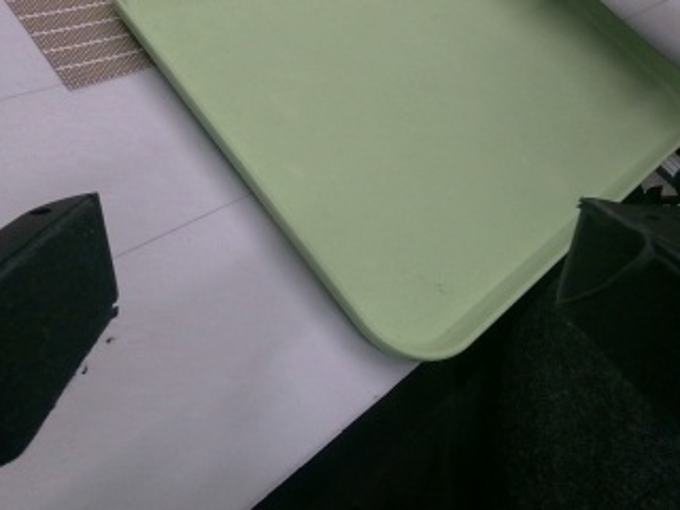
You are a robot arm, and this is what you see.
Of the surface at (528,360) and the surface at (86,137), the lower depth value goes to the surface at (86,137).
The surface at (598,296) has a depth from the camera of 82 mm.
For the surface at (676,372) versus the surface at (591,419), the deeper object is the surface at (591,419).
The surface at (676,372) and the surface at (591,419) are 189 mm apart.
